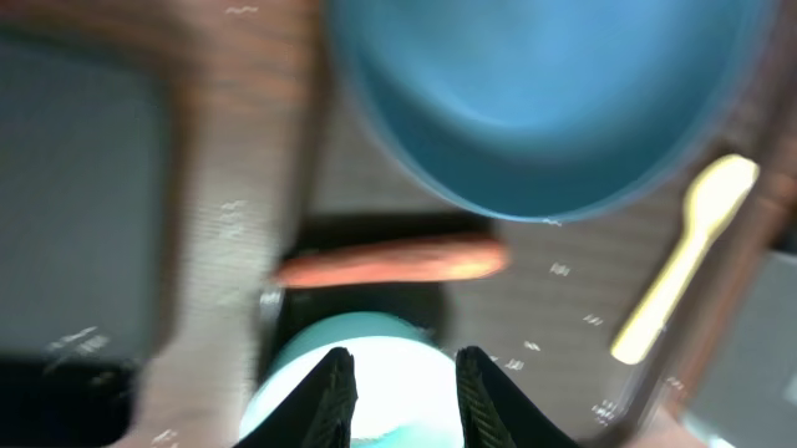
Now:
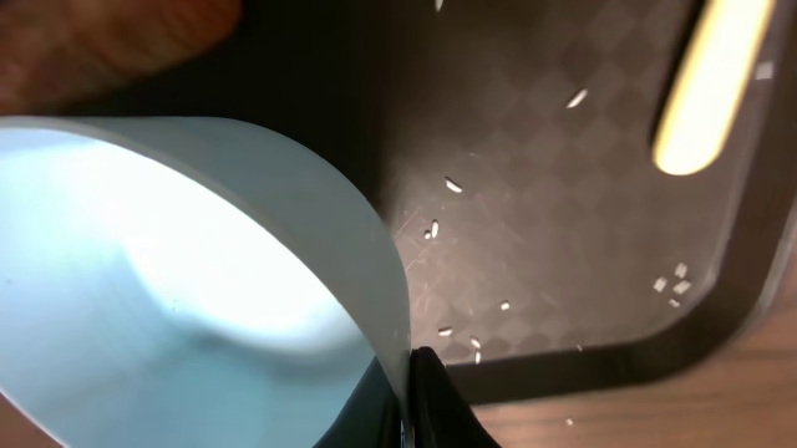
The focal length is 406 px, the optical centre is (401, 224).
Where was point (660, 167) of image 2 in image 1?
[613, 355]
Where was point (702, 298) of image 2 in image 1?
[616, 423]
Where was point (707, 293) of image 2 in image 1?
[618, 421]
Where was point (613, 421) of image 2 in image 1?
out of view
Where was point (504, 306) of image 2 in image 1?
hidden
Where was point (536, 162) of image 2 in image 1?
[567, 343]
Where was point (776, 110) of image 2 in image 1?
[658, 341]
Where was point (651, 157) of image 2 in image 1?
[611, 350]
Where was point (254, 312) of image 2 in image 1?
[423, 394]
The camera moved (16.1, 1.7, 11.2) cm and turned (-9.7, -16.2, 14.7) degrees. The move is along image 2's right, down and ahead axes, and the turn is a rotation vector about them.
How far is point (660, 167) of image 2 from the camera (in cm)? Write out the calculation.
In image 1: (613, 355)
Lens distortion: small
With the camera's turn undone = (613, 355) rotated by (9.7, 16.2, -14.7) degrees = (803, 219)
Disparity in x = 803 - 660 = 143 px
Pixels from centre = 803 - 401 = 402 px
Depth = (focal length * move right - pixels from centre * move ahead) / disparity = (406 * 16.1 - 402 * 11.2) / 143 = (6536.6 - 4502.4) / 143 = 2034.2 / 143 = 14.2 cm
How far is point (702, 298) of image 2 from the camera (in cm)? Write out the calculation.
In image 1: (616, 423)
Lens distortion: small
With the camera's turn undone = (616, 423) rotated by (9.7, 16.2, -14.7) degrees = (819, 294)
Disparity in x = 819 - 702 = 117 px
Pixels from centre = 819 - 401 = 418 px
Depth = (focal length * move right - pixels from centre * move ahead) / disparity = (406 * 16.1 - 418 * 11.2) / 117 = (6536.6 - 4681.6) / 117 = 1855 / 117 = 15.9 cm
